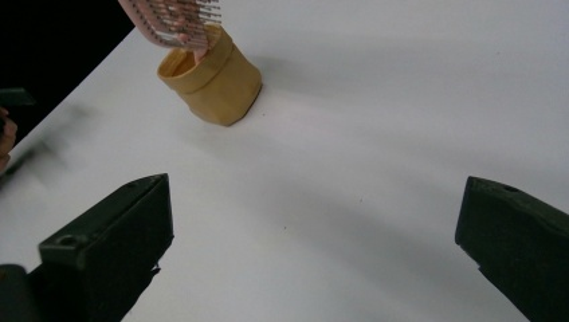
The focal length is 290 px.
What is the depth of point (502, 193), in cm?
7.4
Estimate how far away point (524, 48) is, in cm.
22.2
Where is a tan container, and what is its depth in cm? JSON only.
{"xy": [216, 85], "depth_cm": 27.2}
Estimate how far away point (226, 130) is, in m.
0.31
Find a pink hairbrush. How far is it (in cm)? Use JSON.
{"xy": [171, 20], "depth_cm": 19.7}
